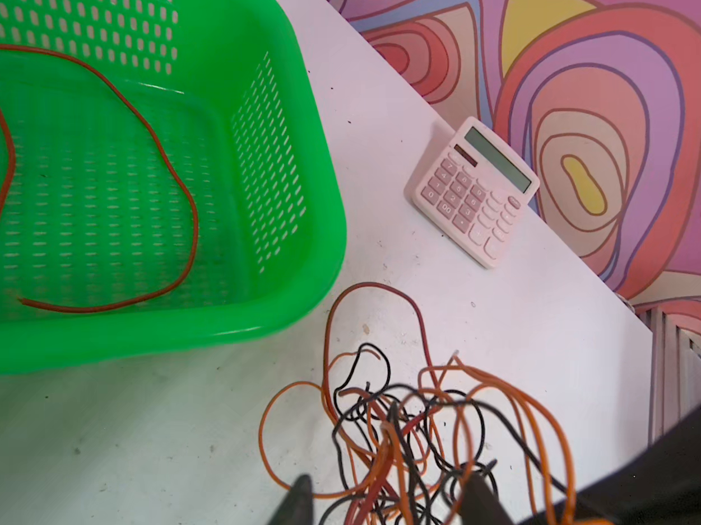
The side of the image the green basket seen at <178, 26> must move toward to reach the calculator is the right.
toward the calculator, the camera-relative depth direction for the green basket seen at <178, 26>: farther
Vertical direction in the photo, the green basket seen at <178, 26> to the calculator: down.
